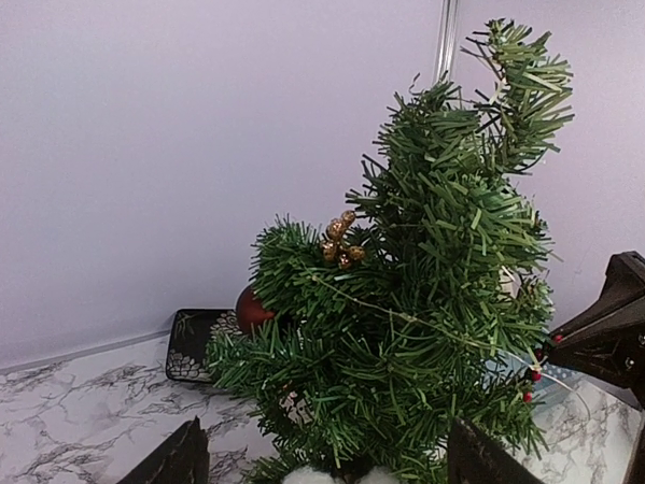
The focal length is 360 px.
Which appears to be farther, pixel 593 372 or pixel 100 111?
pixel 100 111

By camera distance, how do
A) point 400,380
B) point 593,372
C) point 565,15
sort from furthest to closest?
point 565,15 > point 593,372 > point 400,380

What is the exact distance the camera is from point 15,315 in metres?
0.440

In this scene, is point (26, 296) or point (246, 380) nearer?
point (246, 380)

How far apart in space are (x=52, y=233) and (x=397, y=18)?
0.794 meters

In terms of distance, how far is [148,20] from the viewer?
0.428 metres

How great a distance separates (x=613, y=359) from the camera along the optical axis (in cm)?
17.6

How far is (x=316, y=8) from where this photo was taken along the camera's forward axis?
58.0 cm

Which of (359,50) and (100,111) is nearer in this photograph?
(100,111)

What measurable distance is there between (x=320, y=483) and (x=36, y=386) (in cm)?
51.3

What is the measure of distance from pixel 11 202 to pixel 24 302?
167 millimetres

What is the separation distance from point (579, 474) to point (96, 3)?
3.203 feet

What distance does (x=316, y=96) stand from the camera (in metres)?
0.656

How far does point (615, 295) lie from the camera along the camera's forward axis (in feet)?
0.570

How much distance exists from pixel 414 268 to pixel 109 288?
1.810 ft

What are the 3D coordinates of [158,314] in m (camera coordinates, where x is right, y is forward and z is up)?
(-0.302, 0.615, -0.132)

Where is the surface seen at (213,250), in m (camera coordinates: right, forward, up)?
(-0.198, 0.643, -0.014)

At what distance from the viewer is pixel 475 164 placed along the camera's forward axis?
15.3 centimetres

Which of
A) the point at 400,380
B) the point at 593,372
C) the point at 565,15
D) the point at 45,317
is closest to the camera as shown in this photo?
the point at 400,380

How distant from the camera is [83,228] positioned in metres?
0.482

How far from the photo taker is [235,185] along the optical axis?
626 millimetres

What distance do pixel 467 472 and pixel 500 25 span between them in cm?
15.4

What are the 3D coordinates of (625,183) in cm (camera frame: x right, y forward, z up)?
(59.7, 54.0, 12.1)
